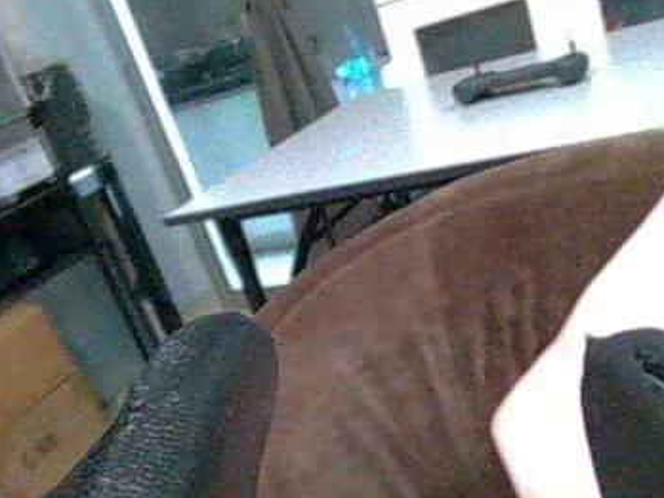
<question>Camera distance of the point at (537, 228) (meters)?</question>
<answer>Roughly 0.732 meters.</answer>
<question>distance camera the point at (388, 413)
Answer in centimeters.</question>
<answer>77.0 centimeters from the camera.</answer>
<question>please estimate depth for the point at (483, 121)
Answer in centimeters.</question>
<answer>I'd estimate 104.8 centimeters.</answer>
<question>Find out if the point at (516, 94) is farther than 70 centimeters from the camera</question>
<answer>Yes</answer>
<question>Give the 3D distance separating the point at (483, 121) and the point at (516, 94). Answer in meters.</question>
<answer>approx 0.123 meters</answer>
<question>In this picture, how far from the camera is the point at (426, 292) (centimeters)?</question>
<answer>77.8 centimeters or so.</answer>
